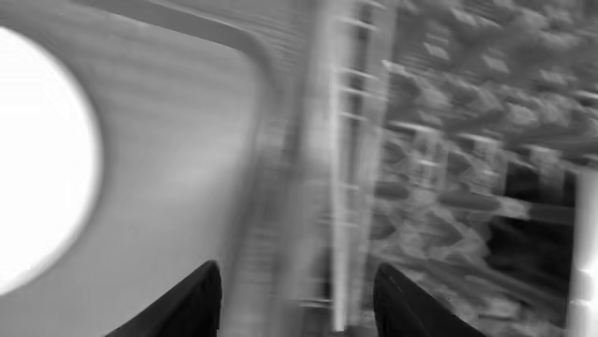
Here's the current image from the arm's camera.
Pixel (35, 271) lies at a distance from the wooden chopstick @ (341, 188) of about 0.226 m.
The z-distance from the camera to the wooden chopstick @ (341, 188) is 0.232 m.
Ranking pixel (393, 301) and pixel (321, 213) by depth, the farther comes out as pixel (321, 213).
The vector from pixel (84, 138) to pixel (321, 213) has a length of 0.179 m.
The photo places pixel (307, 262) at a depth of 0.233 m.
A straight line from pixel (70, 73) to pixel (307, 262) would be 0.222 m long.
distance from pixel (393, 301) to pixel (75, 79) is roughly 0.251 m
